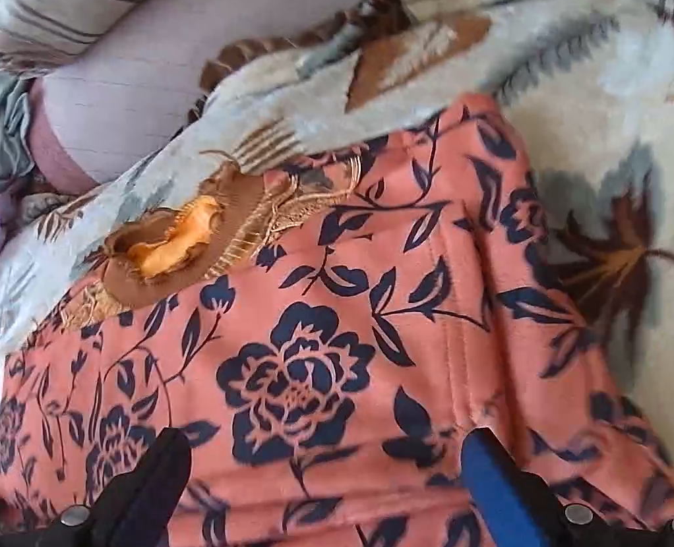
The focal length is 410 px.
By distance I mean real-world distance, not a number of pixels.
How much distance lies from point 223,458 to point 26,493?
0.659ft

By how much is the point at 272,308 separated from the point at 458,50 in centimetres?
26.4

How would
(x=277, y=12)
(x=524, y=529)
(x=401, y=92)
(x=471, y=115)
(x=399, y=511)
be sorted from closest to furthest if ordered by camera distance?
(x=524, y=529)
(x=399, y=511)
(x=471, y=115)
(x=401, y=92)
(x=277, y=12)

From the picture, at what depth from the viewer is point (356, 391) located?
0.525ft

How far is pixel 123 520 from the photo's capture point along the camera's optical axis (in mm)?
64

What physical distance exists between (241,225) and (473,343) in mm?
166

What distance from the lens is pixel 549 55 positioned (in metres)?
0.24

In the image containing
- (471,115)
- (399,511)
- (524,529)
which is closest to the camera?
(524,529)

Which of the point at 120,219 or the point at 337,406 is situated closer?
the point at 337,406

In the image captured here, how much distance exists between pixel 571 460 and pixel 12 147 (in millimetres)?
714

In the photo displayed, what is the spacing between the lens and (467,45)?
29.3 centimetres

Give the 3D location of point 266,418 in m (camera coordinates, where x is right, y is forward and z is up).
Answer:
(-0.031, 0.167, -0.063)

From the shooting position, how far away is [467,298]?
0.512 feet

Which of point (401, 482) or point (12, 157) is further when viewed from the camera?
point (12, 157)

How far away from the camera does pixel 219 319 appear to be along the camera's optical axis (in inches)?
8.32

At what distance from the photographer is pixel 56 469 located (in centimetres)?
20.5

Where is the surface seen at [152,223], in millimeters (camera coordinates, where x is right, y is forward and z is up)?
(-151, 310, 44)

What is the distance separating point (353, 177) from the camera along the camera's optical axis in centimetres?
23.8

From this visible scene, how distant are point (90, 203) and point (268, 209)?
34.2 centimetres

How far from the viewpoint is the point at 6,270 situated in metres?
0.47

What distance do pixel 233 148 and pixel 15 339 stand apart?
1.074ft

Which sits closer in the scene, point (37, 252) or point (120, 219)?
point (120, 219)

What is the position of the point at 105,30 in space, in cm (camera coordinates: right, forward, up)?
(-27.3, 37.0, 30.7)
